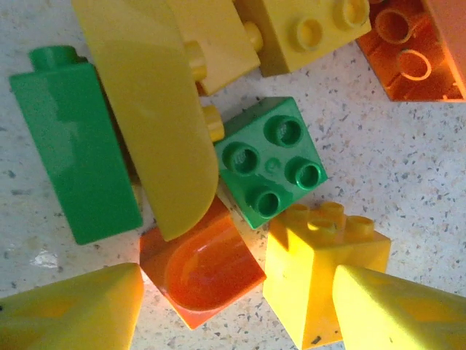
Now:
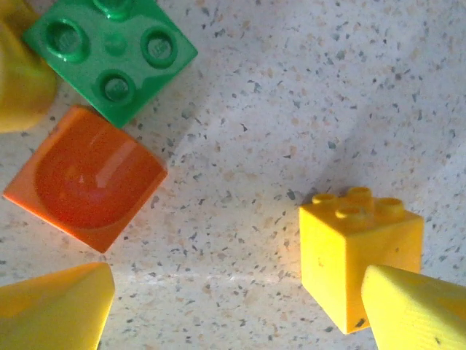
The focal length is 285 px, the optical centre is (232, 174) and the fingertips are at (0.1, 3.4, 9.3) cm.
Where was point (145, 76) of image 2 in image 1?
[285, 191]
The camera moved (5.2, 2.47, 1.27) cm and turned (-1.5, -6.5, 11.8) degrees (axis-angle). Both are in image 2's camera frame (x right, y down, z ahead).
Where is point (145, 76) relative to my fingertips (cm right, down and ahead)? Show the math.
Same point in image 1: (285, 191)
Lens distortion: small
With the camera's turn undone = (285, 191) rotated by (1.5, 6.5, -11.8) degrees = (321, 169)
Shift in x = 321 - 145 = 176 px
Pixels from centre = 321 - 232 = 89 px
Depth = (focal length × move right - pixels from centre × move ahead) / shift = (285 × 5.2 - 89 × 1.27) / 176 = (1482 - 113.03) / 176 = 1368.97 / 176 = 7.8 cm
Right of the camera = (x - centre x) × depth / focal length = (145 - 232) × 7.8 / 285 = -2.4 cm
Down from the camera = (y - centre y) × depth / focal length = (76 - 174) × 7.8 / 285 = -2.7 cm
From the fingertips = (right, down, depth) - fingertips = (-2.4, -2.7, 7.8) - (0.1, 3.4, 9.3) = (-2.5, -6.1, -1.5) cm
Is that point where the fingertips would close? no
